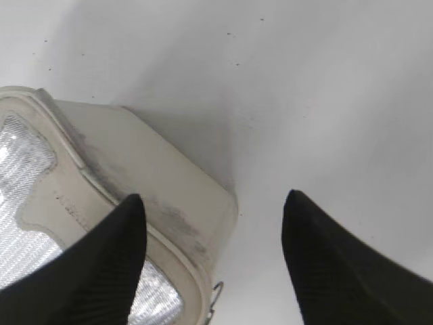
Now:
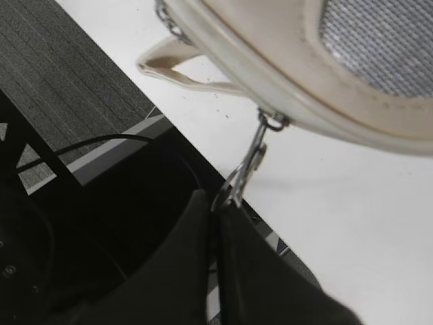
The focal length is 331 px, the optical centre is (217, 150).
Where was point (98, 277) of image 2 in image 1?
out of view
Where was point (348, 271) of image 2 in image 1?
out of view
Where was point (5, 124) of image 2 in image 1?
out of view
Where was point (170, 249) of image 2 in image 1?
on the gripper
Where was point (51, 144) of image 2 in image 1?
out of view
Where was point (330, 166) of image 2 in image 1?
out of view
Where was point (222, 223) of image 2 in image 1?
on the gripper
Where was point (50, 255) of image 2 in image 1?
out of view
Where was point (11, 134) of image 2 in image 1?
out of view
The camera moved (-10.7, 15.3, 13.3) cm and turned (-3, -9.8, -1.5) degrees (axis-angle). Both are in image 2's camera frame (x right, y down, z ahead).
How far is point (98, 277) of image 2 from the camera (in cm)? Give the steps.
Match in image 1: out of view, so can't triangulate
Estimated depth: about 35.7 cm
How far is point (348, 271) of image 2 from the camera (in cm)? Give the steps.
Match in image 1: out of view, so can't triangulate
Estimated depth: about 22.7 cm
